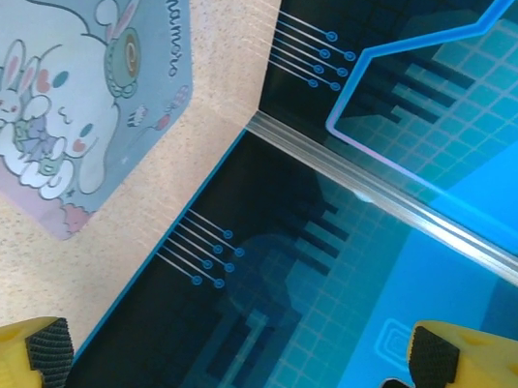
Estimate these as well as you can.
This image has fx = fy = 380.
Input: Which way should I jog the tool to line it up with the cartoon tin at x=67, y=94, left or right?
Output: left
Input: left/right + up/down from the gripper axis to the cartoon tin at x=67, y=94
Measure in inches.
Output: left by 2.7 and up by 1.7
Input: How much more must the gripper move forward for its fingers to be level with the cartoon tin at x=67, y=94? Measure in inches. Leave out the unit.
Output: 3.3
